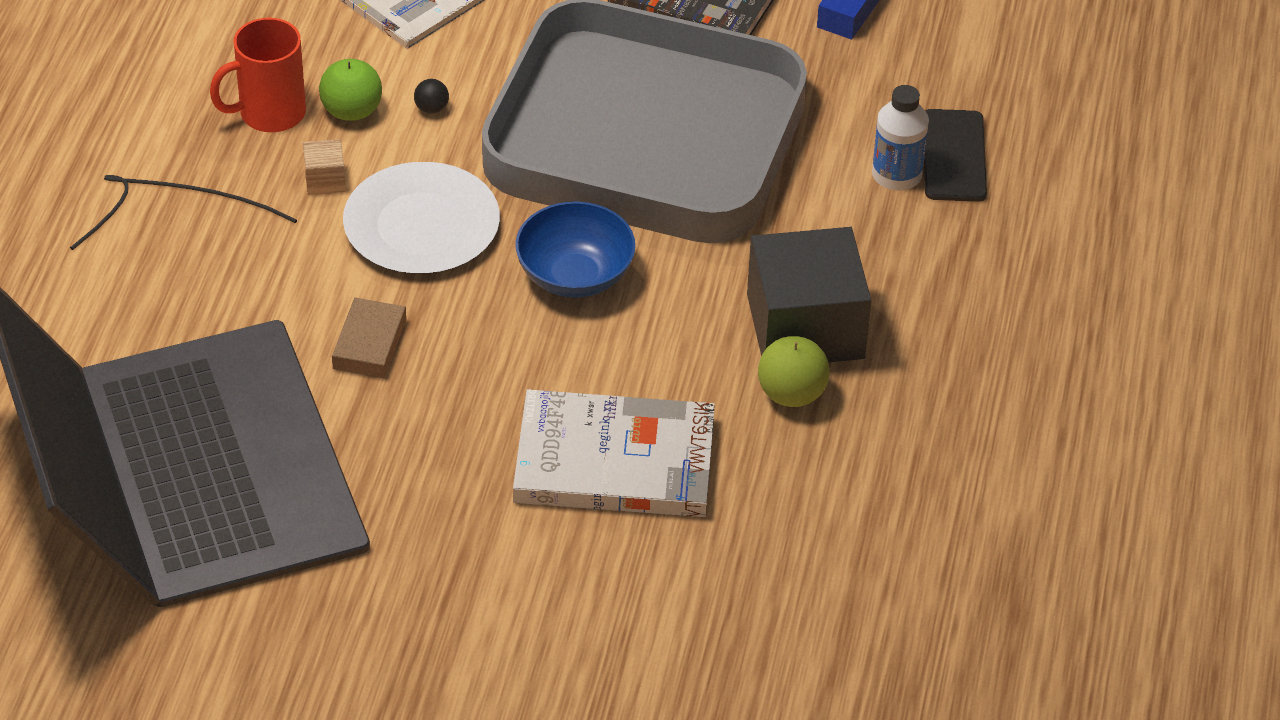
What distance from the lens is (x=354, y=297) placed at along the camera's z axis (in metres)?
3.396

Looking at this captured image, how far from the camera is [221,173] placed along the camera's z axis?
3547mm

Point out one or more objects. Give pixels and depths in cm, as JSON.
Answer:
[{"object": "phone", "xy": [955, 156], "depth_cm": 357.8}, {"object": "laptop", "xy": [183, 458], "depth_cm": 325.2}]

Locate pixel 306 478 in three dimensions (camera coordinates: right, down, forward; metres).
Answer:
(-0.338, 0.120, 3.239)

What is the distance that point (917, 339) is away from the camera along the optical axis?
3.402 metres

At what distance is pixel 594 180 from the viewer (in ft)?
11.640

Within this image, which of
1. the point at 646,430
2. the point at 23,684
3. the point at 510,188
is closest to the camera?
the point at 23,684

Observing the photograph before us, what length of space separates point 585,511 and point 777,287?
315 millimetres

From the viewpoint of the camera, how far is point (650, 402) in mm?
3304

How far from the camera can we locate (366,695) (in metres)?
3.075

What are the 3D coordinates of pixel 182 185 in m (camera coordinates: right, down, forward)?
(-0.505, -0.193, 3.527)

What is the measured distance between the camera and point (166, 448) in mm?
3260

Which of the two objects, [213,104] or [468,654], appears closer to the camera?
[468,654]

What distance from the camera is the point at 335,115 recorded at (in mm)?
3584

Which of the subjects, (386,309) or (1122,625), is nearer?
(1122,625)

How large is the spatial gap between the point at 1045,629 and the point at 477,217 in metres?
0.796

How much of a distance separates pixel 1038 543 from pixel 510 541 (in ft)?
1.745

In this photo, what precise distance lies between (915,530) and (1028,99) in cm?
65.8
